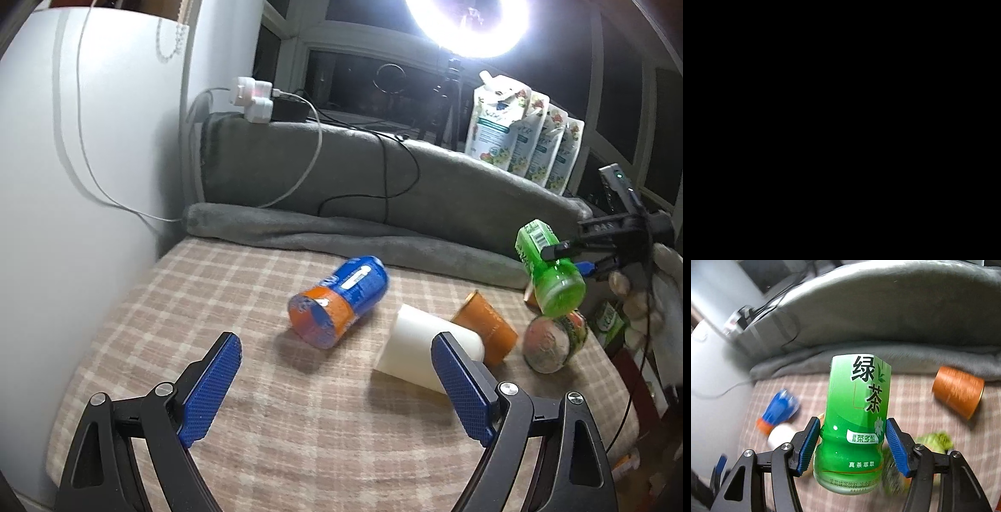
Query: How far does the camera sit from the green tea cup @ (857, 422) in cm?
Result: approx. 9.4 centimeters
Query: distance camera pixel (883, 389)
[cm]
Result: approx. 10.6 centimeters
Query: Quick check: how far is the green tea cup @ (857, 422) from pixel (790, 361) in cm?
Result: approx. 32.4 centimeters
Query: How much distance lies between pixel (916, 353) and pixel (831, 463), point to point in cm?
Result: approx. 21.1 centimeters
Query: Please report the distance between the lens and pixel (959, 330). [cm]
Result: approx. 16.4 centimeters
Query: How much distance lies between pixel (883, 389) and pixel (849, 446), point to point in cm?
Result: approx. 5.1 centimeters
Query: From where this photo was taken, how far away is pixel (849, 446) in cm?
Result: approx. 9.1 centimeters
Query: Which one is closer to the lens, pixel (894, 284) or pixel (790, 361), in this image?
Result: pixel (894, 284)
